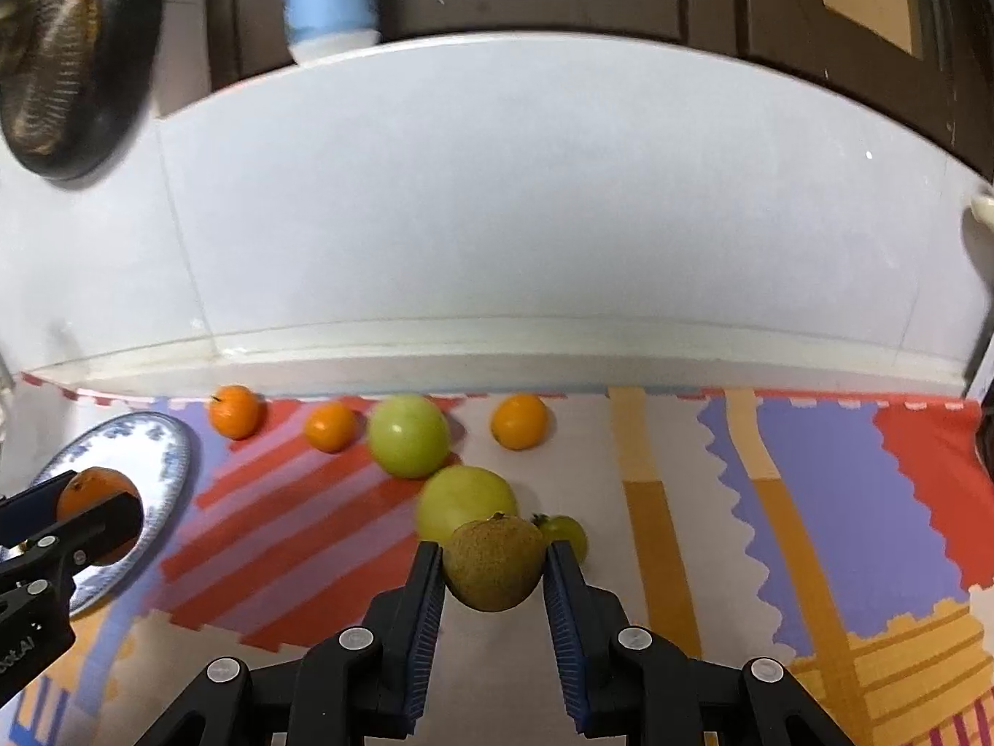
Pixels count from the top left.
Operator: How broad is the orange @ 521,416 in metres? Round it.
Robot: 0.03
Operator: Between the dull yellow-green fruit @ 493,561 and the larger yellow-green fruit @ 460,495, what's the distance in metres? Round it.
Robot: 0.10
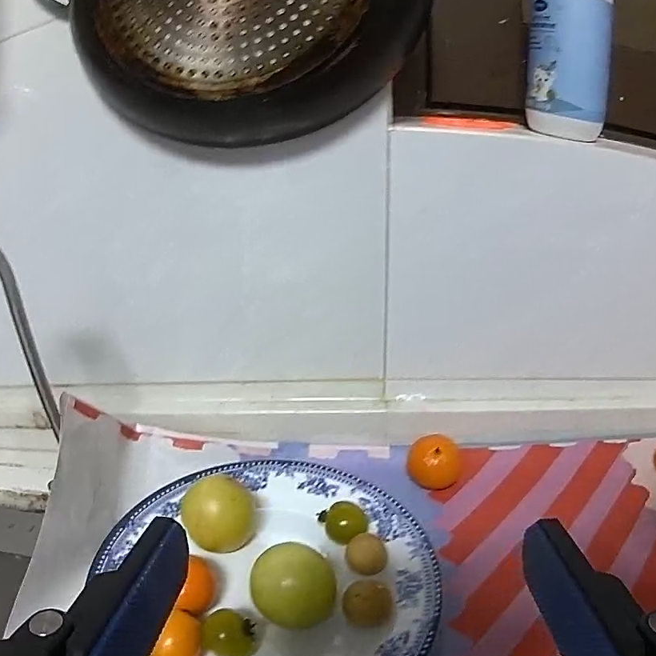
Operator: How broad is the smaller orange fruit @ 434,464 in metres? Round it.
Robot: 0.04
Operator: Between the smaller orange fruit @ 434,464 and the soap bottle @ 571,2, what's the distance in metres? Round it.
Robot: 0.34
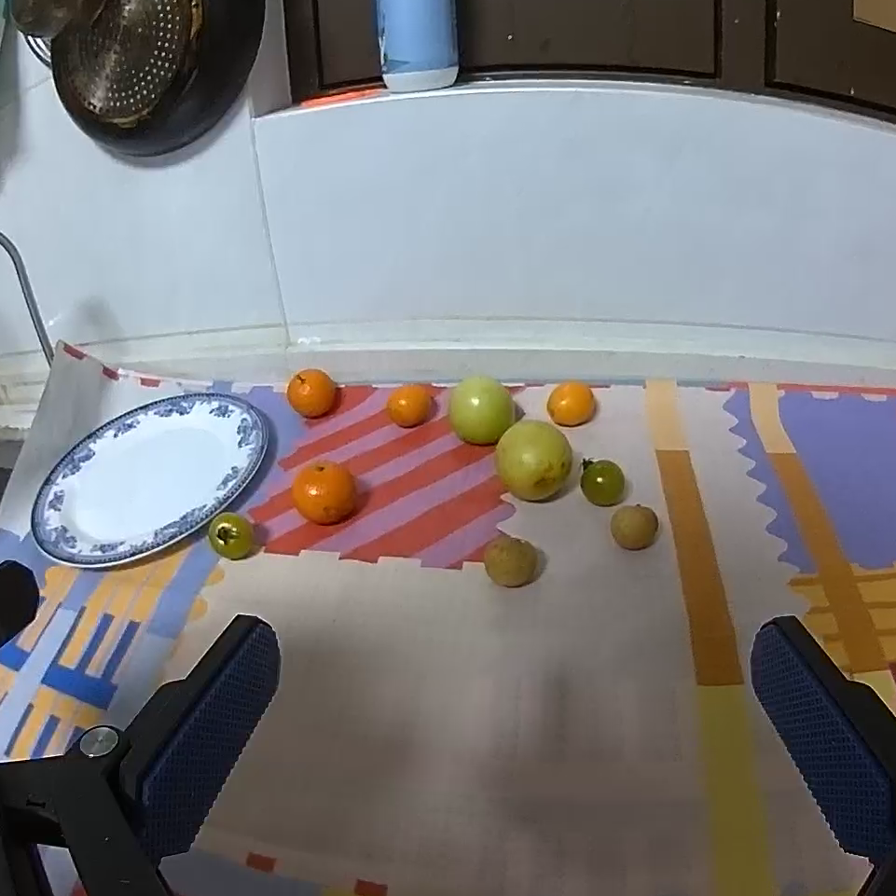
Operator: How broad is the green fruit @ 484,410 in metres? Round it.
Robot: 0.05
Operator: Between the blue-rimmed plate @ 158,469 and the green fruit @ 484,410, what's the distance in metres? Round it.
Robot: 0.27
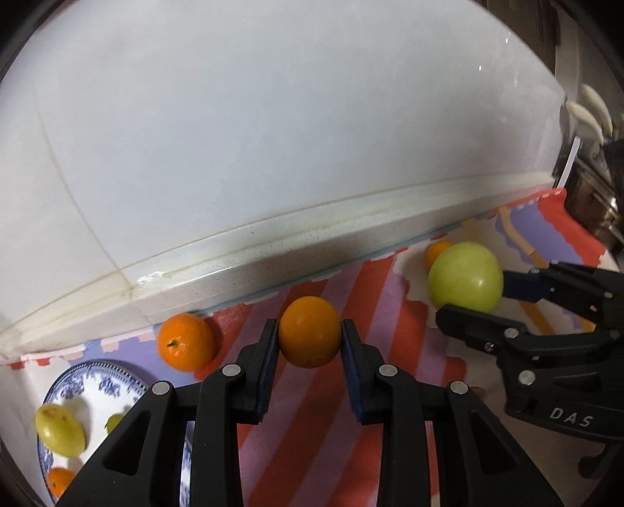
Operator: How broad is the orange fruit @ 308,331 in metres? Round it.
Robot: 0.03
